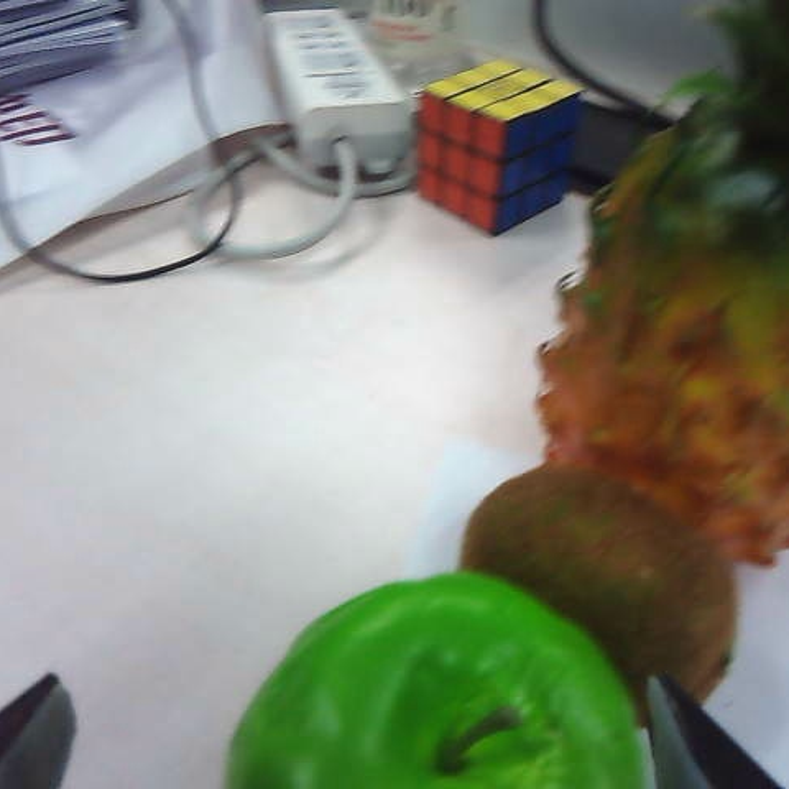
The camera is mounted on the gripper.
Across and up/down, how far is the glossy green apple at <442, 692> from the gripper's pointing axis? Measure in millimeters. In the end effector's frame, pointing the fingers straight at the glossy green apple at <442, 692> calls for a shift of 11 millimeters right and 32 millimeters down.
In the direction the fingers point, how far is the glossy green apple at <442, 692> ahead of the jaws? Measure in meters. The forward distance from the fingertips along the tool axis to the glossy green apple at <442, 692> is 0.022 meters.
